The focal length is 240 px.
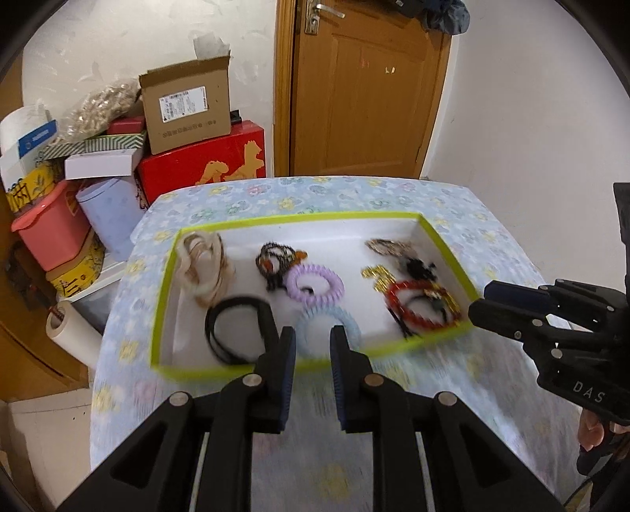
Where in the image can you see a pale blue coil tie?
(327, 325)

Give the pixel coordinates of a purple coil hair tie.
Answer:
[315, 284]

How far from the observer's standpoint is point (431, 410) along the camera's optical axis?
0.200ft

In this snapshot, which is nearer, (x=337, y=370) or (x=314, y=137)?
(x=337, y=370)

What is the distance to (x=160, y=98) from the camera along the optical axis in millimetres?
436

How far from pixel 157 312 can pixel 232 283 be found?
77 millimetres

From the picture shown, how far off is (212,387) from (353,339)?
118 millimetres

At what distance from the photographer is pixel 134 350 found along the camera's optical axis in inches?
6.21

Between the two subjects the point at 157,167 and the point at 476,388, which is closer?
the point at 476,388

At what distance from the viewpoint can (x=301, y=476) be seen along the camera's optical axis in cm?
11.0

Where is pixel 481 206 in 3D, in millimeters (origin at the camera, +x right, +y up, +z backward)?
(322, 100, -382)

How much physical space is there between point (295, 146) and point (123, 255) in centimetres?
71.9

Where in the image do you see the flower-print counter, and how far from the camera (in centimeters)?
(394, 193), 36.7 centimeters

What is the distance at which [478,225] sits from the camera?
333mm

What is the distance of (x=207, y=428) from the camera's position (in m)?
0.060

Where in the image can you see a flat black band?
[232,331]

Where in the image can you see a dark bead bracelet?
[276,262]

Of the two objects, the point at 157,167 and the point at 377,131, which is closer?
the point at 157,167

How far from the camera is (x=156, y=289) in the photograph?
20.7 cm

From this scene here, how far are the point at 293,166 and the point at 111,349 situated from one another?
0.906m

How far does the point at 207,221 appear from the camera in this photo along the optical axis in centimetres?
28.7

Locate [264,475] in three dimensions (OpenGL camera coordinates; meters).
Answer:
(-0.033, -0.144, -0.108)
